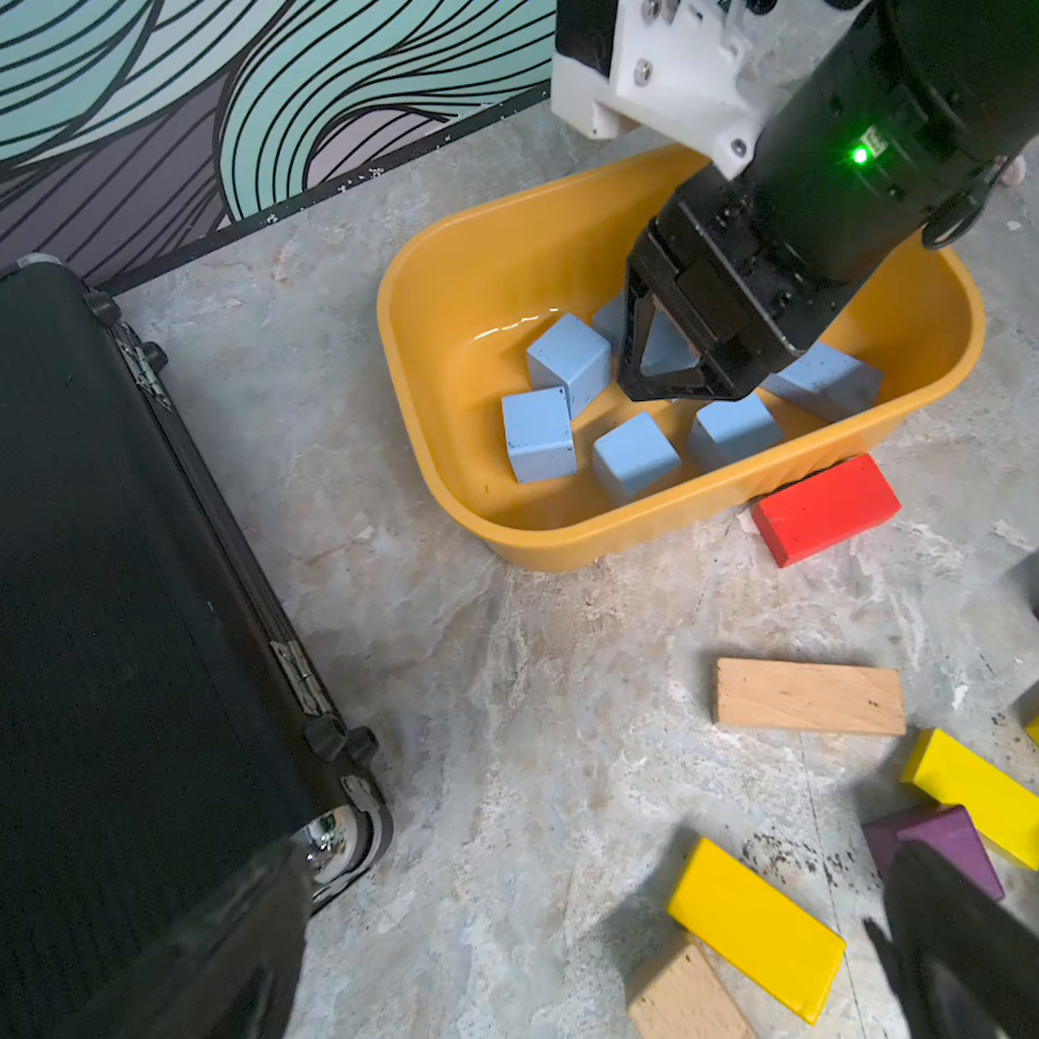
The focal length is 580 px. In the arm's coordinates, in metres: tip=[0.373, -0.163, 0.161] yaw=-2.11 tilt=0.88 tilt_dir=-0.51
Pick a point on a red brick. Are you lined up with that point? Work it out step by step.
Red brick: at (827, 509)
Where the gripper would land, going straight down: (609, 825)
Offset right in the picture ≈ 0.103 m
Offset up in the picture ≈ 0.124 m
Picture right, in the arm's axes = (cos(yaw), sin(yaw)) = (cos(-2.11), sin(-2.11)) = (-0.513, -0.858)
Picture up, in the arm's axes = (-sin(yaw), cos(yaw)) = (0.858, -0.513)
Move = offset right · picture right + offset up · picture up = 0.103 · (-0.513, -0.858) + 0.124 · (0.858, -0.513) = (0.054, -0.152) m
Goal = tip + move = (0.373, -0.163) + (0.054, -0.152) = (0.427, -0.315) m
Length of the move = √(0.054² + (-0.152)²) = 0.161 m
Lined up (within 0.02 m)? 0.161 ≥ 0.02, so no
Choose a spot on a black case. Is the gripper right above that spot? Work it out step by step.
Black case: at (0, 630)
Where the gripper would land, going straight down: (609, 825)
Offset right in the picture ≈ -0.213 m
Offset up in the picture ≈ 0.062 m
Picture right, in the arm's axes = (cos(yaw), sin(yaw)) = (cos(-2.11), sin(-2.11)) = (-0.513, -0.858)
Picture up, in the arm's axes = (-sin(yaw), cos(yaw)) = (0.858, -0.513)
Move = offset right · picture right + offset up · picture up = -0.213 · (-0.513, -0.858) + 0.062 · (0.858, -0.513) = (0.162, 0.151) m
Goal = tip + move = (0.373, -0.163) + (0.162, 0.151) = (0.535, -0.012) m
Length of the move = √(0.162² + 0.151²) = 0.221 m
Lined up (within 0.02 m)? 0.221 ≥ 0.02, so no
